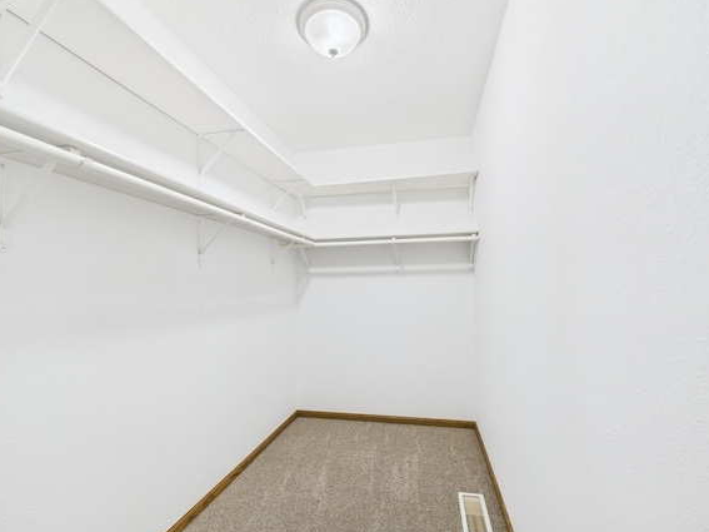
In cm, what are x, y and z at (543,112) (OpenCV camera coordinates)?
(59, -48, 102)

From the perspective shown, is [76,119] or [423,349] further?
[423,349]

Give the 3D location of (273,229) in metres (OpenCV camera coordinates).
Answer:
(-0.51, -0.23, 2.13)

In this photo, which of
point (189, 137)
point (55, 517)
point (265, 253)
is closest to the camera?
point (55, 517)

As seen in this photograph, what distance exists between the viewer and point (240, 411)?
2.29 m

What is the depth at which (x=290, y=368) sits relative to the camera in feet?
10.2

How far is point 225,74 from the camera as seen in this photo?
6.70 ft

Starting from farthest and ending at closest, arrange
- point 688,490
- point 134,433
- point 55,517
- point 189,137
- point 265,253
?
point 265,253 → point 189,137 → point 134,433 → point 55,517 → point 688,490

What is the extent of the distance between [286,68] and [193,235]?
3.67ft

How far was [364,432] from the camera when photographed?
9.23ft

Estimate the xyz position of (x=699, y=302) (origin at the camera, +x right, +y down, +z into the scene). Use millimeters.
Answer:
(464, 49, 432)

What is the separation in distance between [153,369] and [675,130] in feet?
6.37

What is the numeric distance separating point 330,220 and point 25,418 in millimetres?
2435

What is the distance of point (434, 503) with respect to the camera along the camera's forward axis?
1.88 meters

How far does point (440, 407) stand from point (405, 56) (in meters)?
2.68

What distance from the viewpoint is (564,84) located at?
85 cm

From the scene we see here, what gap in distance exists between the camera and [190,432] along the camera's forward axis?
183cm

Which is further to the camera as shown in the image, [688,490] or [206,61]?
[206,61]

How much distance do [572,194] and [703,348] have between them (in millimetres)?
499

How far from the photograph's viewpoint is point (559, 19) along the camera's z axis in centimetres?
87

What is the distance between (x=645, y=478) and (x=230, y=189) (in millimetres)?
2301

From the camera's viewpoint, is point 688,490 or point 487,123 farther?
point 487,123

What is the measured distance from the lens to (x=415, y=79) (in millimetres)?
2099
